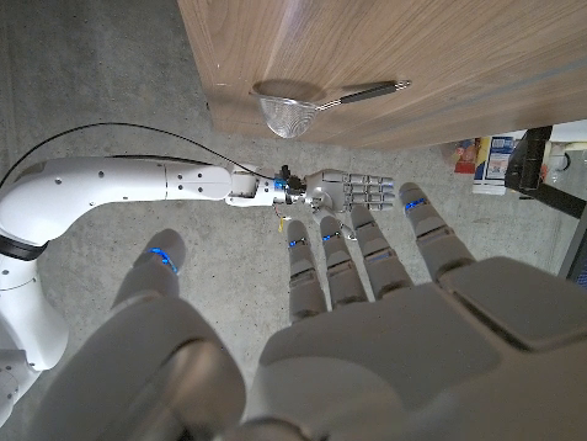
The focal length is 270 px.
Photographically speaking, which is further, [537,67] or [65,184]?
[65,184]

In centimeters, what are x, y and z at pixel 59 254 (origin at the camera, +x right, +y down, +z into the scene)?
(-84.6, 11.3, 95.1)

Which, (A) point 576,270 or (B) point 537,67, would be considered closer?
(B) point 537,67

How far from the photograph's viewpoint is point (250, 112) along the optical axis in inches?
27.16

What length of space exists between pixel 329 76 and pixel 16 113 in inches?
41.04

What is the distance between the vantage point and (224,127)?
0.904 m

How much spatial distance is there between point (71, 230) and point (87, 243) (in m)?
0.064

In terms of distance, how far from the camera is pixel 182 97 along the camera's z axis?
3.184 ft

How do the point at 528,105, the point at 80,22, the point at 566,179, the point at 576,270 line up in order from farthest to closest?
1. the point at 566,179
2. the point at 80,22
3. the point at 576,270
4. the point at 528,105

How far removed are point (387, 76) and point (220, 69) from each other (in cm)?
25.6

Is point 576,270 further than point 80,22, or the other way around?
point 80,22

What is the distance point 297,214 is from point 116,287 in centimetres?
74.6

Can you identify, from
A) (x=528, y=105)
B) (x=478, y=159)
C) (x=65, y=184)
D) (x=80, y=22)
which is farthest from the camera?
(x=478, y=159)

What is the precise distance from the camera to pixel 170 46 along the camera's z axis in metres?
0.938

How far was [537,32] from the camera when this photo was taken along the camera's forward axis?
0.960ft

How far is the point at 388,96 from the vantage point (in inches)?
20.11

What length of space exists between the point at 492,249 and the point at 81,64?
6.054 feet

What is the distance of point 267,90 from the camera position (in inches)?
20.53

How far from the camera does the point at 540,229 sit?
143.1cm

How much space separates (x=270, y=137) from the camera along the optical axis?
1025 mm

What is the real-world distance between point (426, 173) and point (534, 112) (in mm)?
715

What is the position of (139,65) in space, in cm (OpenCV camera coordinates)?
(-52.1, -47.7, 92.6)

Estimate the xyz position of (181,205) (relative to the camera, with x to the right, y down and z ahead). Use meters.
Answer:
(-0.426, -0.052, 1.023)
